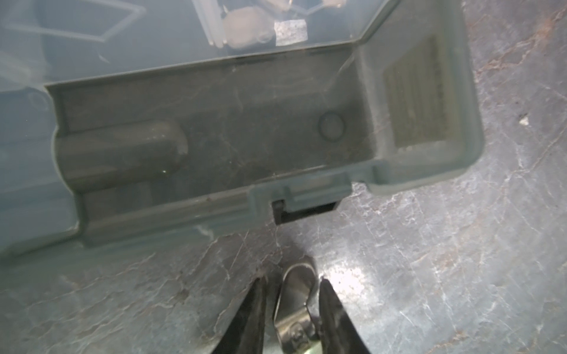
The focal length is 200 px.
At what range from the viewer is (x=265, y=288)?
9.6cm

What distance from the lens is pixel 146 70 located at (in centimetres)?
8.8

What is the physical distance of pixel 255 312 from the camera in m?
0.073

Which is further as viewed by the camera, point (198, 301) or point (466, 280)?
point (466, 280)

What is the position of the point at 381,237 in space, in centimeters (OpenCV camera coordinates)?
(5.1, 3.1, 10.7)

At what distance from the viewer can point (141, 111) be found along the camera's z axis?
8.9 centimetres

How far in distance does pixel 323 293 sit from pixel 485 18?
172 millimetres

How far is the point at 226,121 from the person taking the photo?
0.309 feet

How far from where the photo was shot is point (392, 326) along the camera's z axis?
4.26 inches

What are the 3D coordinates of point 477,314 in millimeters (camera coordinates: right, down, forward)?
(111, 77, 116)

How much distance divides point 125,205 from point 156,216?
14 mm

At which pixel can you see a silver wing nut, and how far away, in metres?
[296,294], 0.090 metres

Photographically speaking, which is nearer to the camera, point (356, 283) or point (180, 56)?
point (180, 56)

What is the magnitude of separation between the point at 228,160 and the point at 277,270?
5.6 cm

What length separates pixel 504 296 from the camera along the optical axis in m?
0.119

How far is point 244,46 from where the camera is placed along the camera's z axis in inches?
3.42

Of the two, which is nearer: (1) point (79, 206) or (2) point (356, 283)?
(1) point (79, 206)

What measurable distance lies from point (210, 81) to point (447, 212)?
14.3cm
